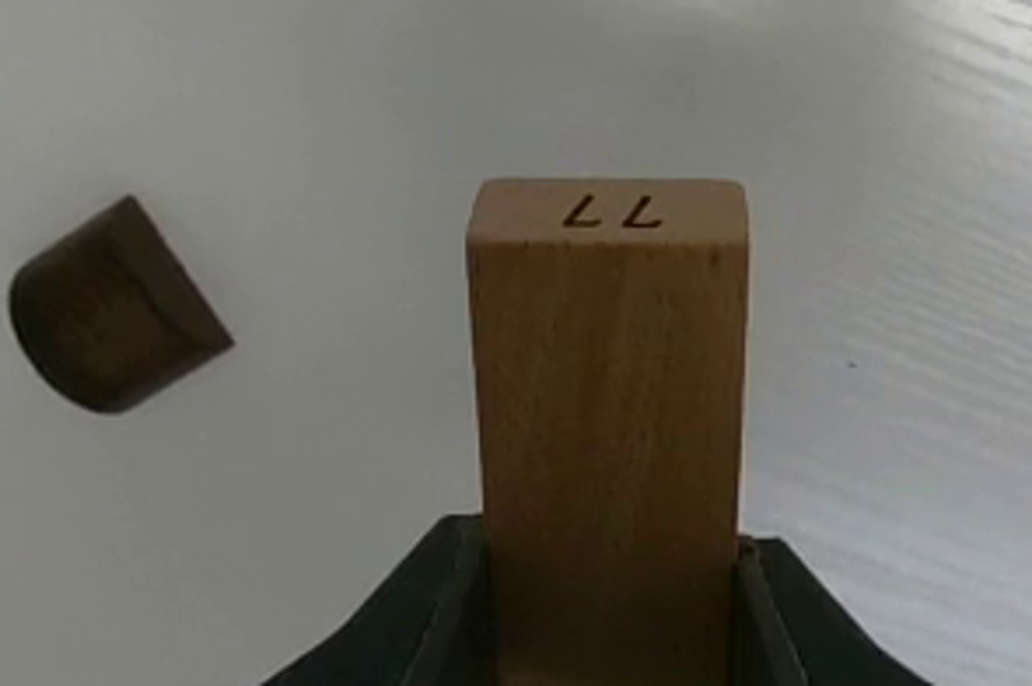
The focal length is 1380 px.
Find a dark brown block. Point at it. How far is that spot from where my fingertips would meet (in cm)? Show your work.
Where the fingertips would meet: at (605, 564), depth ≈ 14.9 cm
Dark brown block: at (110, 320), depth ≈ 25.8 cm
Forward = object depth - fingertip depth = 25.8 - 14.9 = 10.9 cm
Right of the fingertips ≈ -9.5 cm
Down from the fingertips ≈ -3.0 cm
Total distance = sqrt(forward^2 + right^2 + down^2) = sqrt(10.9^2 + (-9.5)^2 + (-3.0)^2) = 14.8 cm
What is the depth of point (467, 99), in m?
0.250
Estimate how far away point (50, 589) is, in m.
0.297
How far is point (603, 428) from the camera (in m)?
0.124
